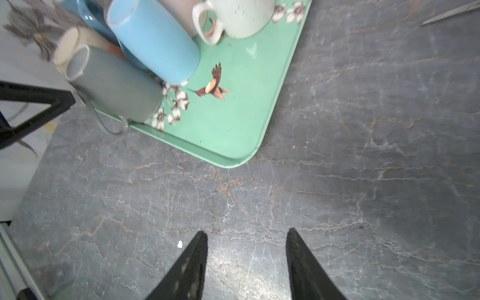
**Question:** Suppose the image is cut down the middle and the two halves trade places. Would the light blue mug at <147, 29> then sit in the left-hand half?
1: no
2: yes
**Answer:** 1

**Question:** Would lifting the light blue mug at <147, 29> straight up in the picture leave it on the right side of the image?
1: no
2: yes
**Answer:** 1

